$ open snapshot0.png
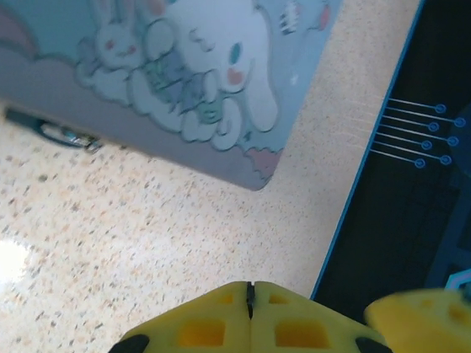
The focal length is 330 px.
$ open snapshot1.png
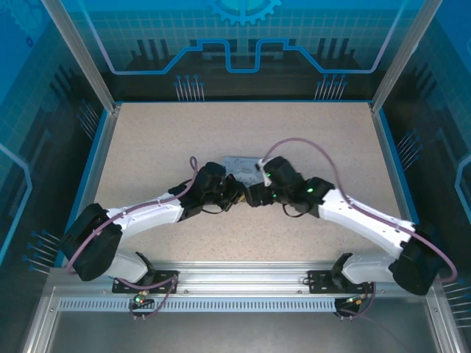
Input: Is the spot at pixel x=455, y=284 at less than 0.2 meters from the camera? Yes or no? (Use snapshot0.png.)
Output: no
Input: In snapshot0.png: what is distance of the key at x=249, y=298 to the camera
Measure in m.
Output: 0.078 meters
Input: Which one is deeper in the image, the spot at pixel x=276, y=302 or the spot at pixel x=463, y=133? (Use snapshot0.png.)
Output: the spot at pixel x=463, y=133
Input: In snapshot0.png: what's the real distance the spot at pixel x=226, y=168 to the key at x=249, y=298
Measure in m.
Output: 0.071 meters
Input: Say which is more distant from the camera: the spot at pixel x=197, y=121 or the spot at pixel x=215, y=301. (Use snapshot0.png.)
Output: the spot at pixel x=197, y=121
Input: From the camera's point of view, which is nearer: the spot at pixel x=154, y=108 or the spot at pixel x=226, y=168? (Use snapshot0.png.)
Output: the spot at pixel x=154, y=108
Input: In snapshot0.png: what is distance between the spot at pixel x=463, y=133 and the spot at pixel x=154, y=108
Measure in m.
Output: 0.657 meters
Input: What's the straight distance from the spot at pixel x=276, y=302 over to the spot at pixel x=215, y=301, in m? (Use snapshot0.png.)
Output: 0.015 meters
